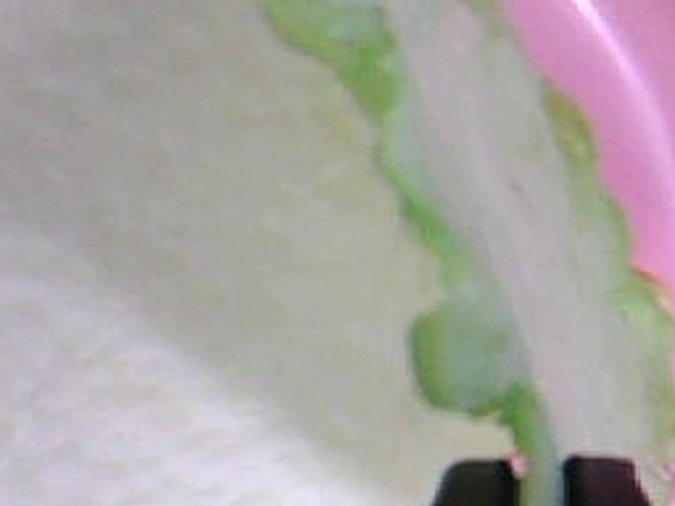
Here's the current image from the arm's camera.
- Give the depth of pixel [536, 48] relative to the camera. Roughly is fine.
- Pixel [536, 48] sits about 0.20 metres away.
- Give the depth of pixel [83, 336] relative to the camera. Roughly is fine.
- Pixel [83, 336] sits about 0.16 metres away.
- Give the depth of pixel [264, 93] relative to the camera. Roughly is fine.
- Pixel [264, 93] sits about 0.17 metres away.
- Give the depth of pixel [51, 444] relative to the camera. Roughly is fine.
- Pixel [51, 444] sits about 0.16 metres away.
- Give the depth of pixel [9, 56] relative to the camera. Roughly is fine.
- Pixel [9, 56] sits about 0.16 metres away.
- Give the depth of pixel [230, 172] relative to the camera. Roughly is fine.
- Pixel [230, 172] sits about 0.17 metres away.
